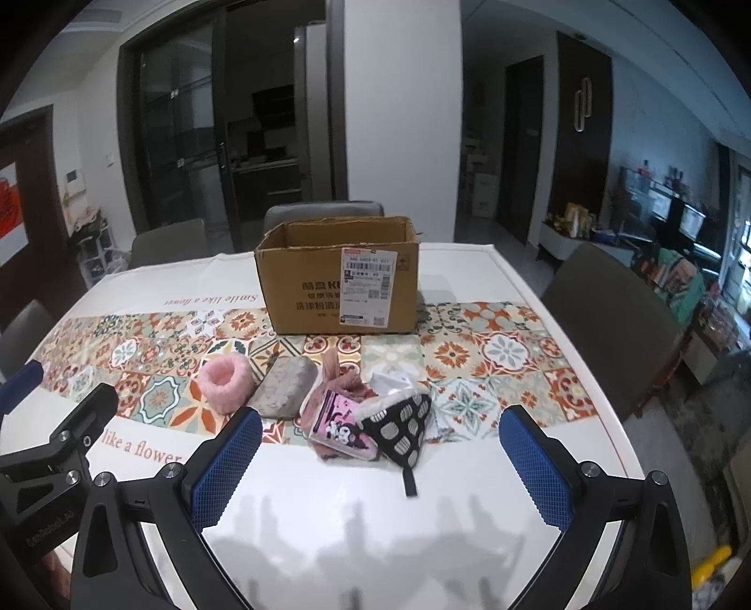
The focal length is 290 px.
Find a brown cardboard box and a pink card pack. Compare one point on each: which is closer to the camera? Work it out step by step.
Brown cardboard box: at (298, 257), depth ≈ 37.6 cm
Pink card pack: at (337, 430), depth ≈ 27.1 cm
Comparison: 27.1 < 37.6
Closer to the camera: pink card pack
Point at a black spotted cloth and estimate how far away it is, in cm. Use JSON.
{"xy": [397, 429], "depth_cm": 26.3}
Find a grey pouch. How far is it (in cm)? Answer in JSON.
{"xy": [285, 386], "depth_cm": 33.8}
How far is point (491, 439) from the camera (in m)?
0.304
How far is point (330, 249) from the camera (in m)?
0.371
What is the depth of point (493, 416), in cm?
33.0
